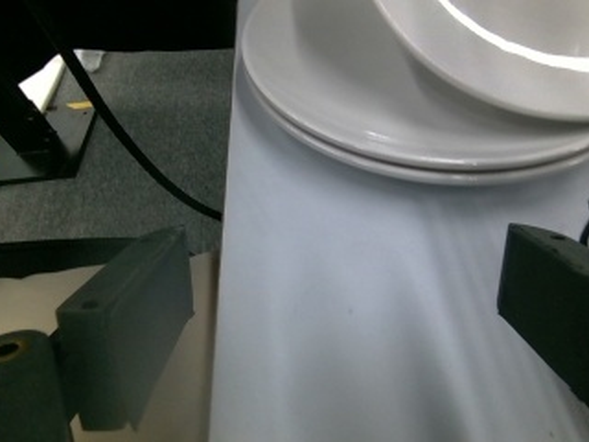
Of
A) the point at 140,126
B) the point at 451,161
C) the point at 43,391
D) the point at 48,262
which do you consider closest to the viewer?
the point at 43,391

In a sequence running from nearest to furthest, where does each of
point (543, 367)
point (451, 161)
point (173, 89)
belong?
point (543, 367) → point (451, 161) → point (173, 89)

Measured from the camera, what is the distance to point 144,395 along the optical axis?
7.6 centimetres

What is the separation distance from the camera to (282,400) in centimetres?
12.6

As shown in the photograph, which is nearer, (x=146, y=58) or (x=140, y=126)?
(x=140, y=126)

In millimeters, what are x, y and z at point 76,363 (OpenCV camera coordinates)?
(-35, 23, 66)

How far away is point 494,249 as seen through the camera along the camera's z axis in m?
0.15

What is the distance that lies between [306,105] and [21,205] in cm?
120.3

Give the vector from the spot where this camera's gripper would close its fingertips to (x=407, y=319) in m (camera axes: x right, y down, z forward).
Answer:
(0.026, 0.028, 0.025)

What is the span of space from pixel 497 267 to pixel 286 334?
81 millimetres

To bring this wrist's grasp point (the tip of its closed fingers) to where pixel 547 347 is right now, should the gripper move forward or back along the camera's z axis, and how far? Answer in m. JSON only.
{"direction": "back", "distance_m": 0.034}

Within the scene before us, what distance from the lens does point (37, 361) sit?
59 mm

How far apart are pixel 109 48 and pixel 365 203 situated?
4.487 ft

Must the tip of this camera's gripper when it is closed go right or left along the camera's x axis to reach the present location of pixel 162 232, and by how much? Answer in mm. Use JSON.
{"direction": "left", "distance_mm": 43}

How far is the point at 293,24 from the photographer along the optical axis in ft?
0.73

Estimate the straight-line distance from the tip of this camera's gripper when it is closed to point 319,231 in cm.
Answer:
5.1

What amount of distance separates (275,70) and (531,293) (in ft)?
0.53

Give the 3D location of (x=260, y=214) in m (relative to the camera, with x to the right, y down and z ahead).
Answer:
(-0.014, -0.003, 0.170)

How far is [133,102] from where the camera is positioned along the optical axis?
1344mm

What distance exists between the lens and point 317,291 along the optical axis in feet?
0.48

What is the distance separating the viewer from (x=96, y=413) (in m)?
0.07

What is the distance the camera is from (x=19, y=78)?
46.64 inches

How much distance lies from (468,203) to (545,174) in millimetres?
30

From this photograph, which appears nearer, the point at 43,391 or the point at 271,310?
the point at 43,391

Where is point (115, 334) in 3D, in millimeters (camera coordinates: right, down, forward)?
(-29, 19, 66)

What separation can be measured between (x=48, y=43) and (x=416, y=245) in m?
1.45

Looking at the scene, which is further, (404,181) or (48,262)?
(48,262)
